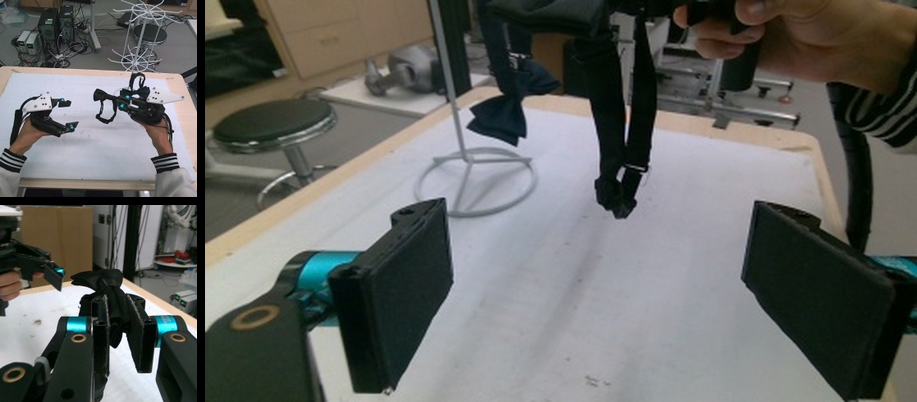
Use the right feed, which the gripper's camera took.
### Has the point at x=513, y=209 got more than 20 centimetres of space between it and the camera? True or false?
True.

### Camera-to-point at x=378, y=123 range?
202 centimetres.

### Work out how far the point at x=781, y=143 is from the point at x=684, y=261.
31 centimetres.

### Estimate the real-world distance between the point at x=367, y=29 and the point at x=513, y=209.
289 centimetres.

### Range to the point at x=781, y=143?
50 centimetres.

